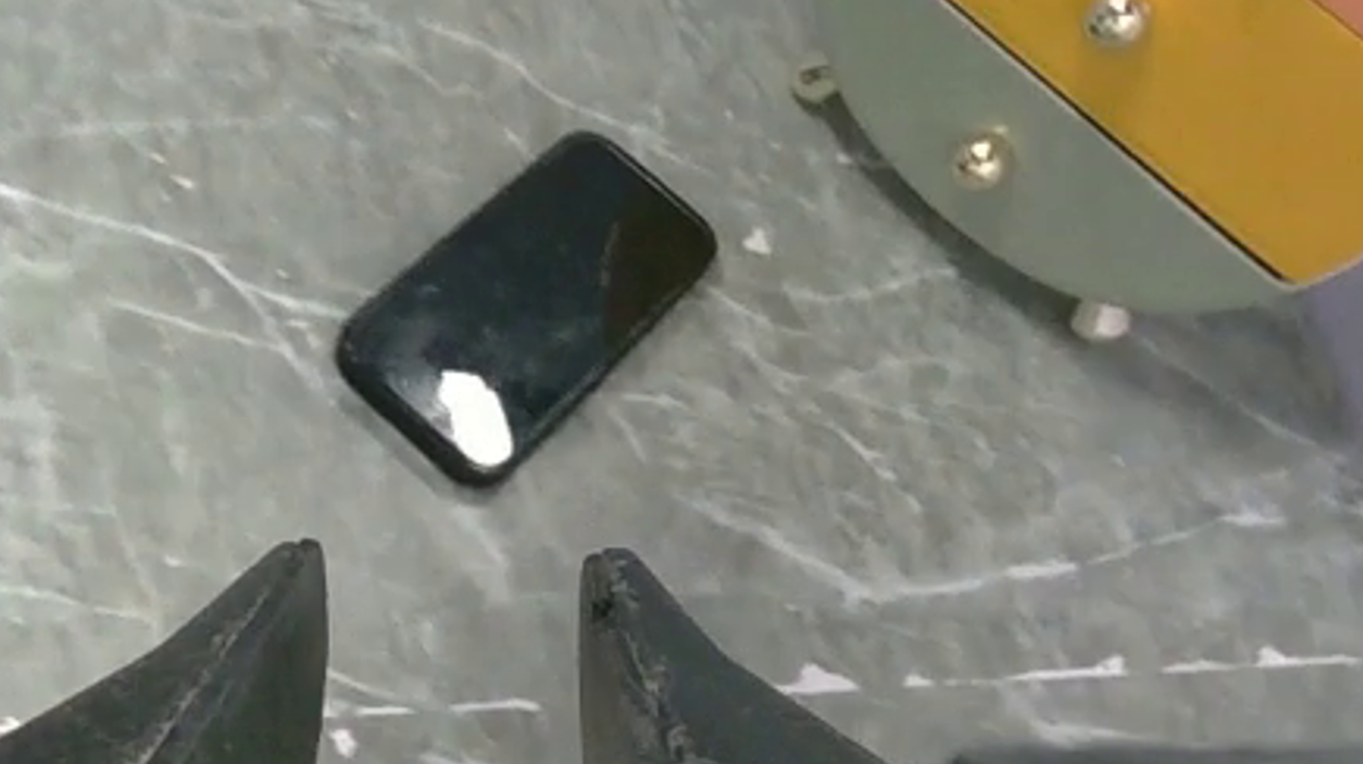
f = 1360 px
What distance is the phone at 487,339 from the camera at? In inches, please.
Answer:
Around 18.7 in.
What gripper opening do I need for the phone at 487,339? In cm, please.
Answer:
Roughly 7.6 cm.
